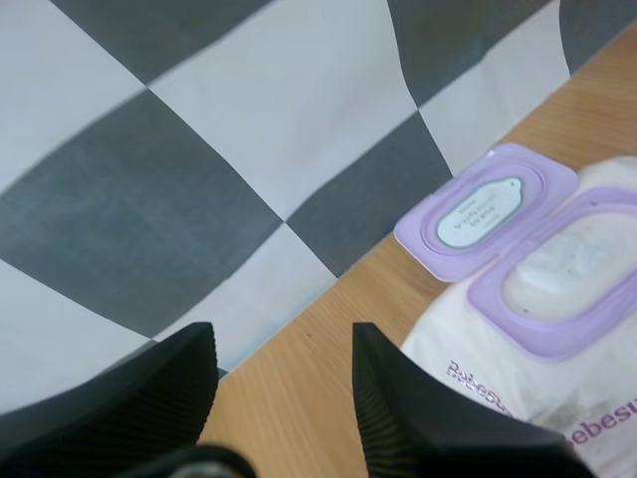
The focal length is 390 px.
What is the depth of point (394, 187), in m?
0.368
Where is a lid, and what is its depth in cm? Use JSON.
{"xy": [499, 199], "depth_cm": 25.4}
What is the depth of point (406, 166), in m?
0.362
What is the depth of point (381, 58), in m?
0.285
